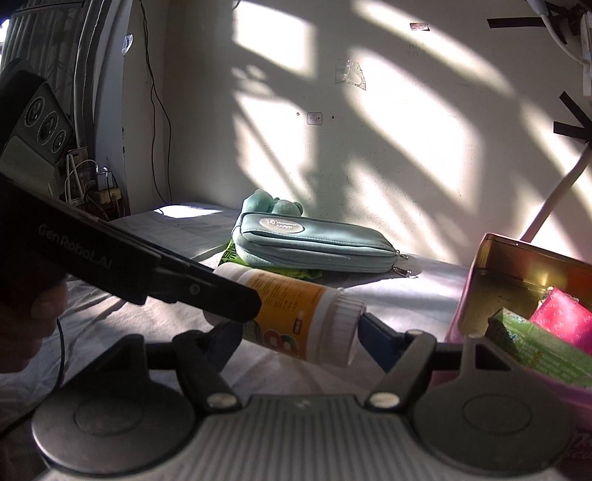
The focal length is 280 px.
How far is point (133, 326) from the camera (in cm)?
23.5
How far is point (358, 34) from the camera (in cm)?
35.6
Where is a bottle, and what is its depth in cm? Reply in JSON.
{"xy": [296, 315], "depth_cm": 13.7}
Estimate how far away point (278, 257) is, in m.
0.32
